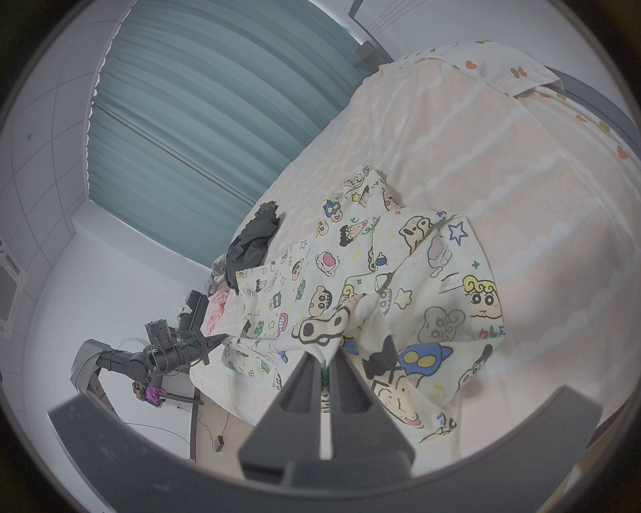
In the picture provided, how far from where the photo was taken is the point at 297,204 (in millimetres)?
611

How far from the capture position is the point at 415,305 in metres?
0.165

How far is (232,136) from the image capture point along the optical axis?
1223mm

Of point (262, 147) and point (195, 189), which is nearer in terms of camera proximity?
point (262, 147)

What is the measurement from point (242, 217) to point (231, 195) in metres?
0.306

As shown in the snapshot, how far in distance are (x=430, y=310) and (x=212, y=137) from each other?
1863 mm

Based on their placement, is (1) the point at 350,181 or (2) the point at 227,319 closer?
(1) the point at 350,181

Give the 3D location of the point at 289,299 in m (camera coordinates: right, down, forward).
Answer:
(-0.067, 0.094, 0.367)

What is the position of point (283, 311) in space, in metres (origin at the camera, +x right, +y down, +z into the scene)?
(-0.078, 0.118, 0.354)

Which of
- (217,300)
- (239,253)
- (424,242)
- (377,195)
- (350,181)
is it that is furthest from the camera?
(217,300)

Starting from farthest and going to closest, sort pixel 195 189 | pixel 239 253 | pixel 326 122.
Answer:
pixel 195 189
pixel 326 122
pixel 239 253

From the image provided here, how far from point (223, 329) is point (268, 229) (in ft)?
1.530

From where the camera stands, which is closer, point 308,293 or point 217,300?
point 308,293

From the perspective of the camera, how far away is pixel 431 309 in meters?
0.155

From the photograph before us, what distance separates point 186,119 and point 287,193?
4.397 feet

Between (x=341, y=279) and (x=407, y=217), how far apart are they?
134mm

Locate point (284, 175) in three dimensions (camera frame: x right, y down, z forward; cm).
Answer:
(-25.1, -56.4, 113.2)

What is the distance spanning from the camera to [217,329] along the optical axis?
2.361 feet

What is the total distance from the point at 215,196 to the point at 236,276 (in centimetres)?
154.8

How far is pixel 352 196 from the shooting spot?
354mm

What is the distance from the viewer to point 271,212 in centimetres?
64.0

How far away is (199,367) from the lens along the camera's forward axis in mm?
707

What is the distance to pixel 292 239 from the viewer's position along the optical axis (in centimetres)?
50.1
